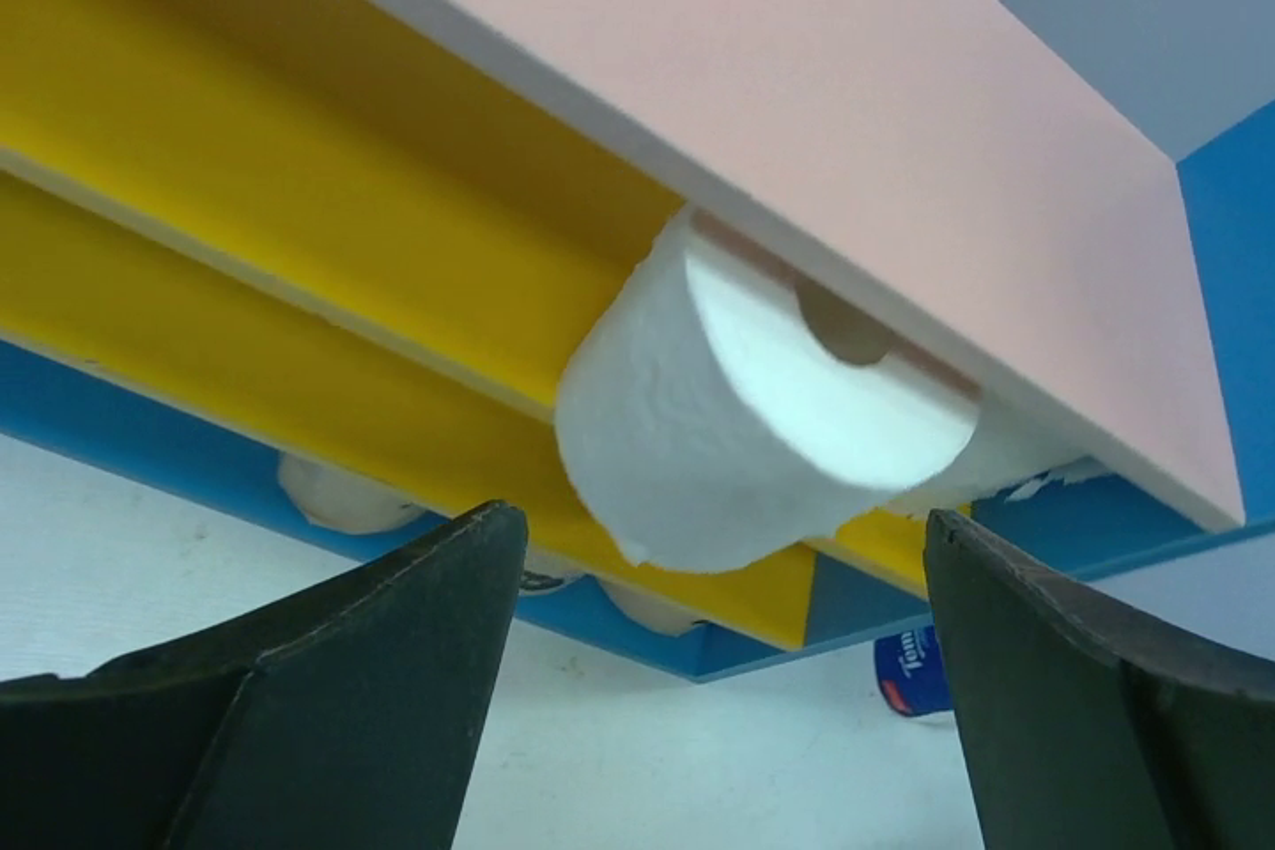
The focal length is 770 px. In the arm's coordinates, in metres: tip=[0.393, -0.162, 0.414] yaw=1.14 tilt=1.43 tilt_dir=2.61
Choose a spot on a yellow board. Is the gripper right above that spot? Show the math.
Yellow board: pixel (273, 123)
Where the gripper would land: (720, 521)
Gap right in the picture: about -0.111 m
Gap up in the picture: about 0.163 m
Picture right, in the arm's axes = (cos(yaw), sin(yaw)) = (cos(1.14), sin(1.14)) = (0.418, 0.909)
Picture up, in the arm's axes = (-sin(yaw), cos(yaw)) = (-0.909, 0.418)
Move = gap right * picture right + gap up * picture up = -0.111 * (0.418, 0.909) + 0.163 * (-0.909, 0.418) = (-0.195, -0.033) m
New position = tip + move = (0.393, -0.162) + (-0.195, -0.033) = (0.198, -0.195) m
Distance to move = sqrt((-0.195)^2 + (-0.033)^2) = 0.198 m
Lined up (within 0.02 m)? 0.198 >= 0.02, so no
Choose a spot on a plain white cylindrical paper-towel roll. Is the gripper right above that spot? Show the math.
Plain white cylindrical paper-towel roll: pixel (737, 441)
Where the gripper would land: (720, 521)
Gap right in the picture: about 0.028 m
Gap up in the picture: about 0.042 m
Picture right, in the arm's axes = (cos(yaw), sin(yaw)) = (cos(1.14), sin(1.14)) = (0.418, 0.909)
Picture up, in the arm's axes = (-sin(yaw), cos(yaw)) = (-0.909, 0.418)
Move = gap right * picture right + gap up * picture up = 0.028 * (0.418, 0.909) + 0.042 * (-0.909, 0.418) = (-0.026, 0.043) m
New position = tip + move = (0.393, -0.162) + (-0.026, 0.043) = (0.367, -0.119) m
Distance to move = sqrt((-0.026)^2 + 0.043^2) = 0.050 m
Lined up (within 0.02 m)? 0.050 >= 0.02, so no
